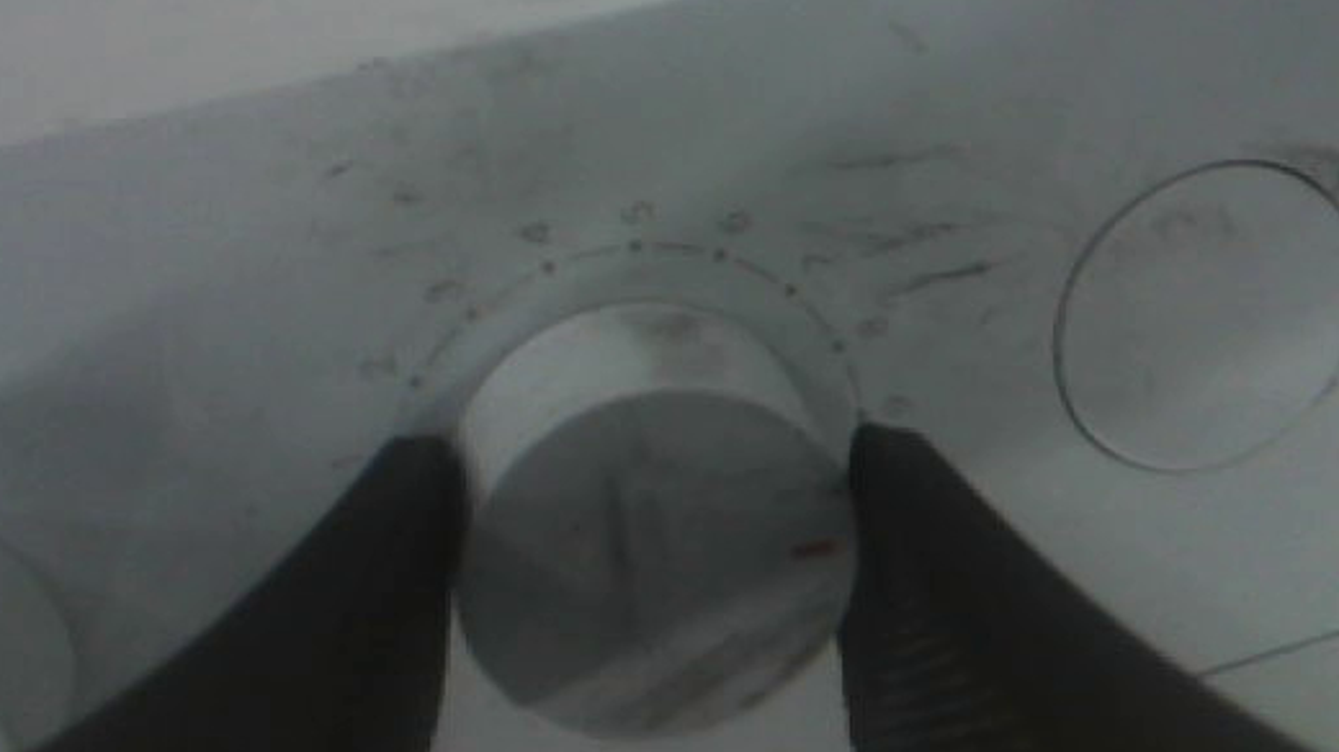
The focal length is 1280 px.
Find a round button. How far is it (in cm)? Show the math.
Position in the image: (1211, 312)
Edge pixels: (1086, 432), (1331, 204)
Span in pixels = sqrt((1331 - 1086)^2 + (432 - 204)^2) = 335 px
True span: about 3.5 cm
Distance from the camera = focal length * true span / span in pixels = 1280 * 3.5 / 335 = 13.4 cm
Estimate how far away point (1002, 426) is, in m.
0.137
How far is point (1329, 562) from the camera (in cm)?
15.2
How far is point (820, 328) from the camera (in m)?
0.129
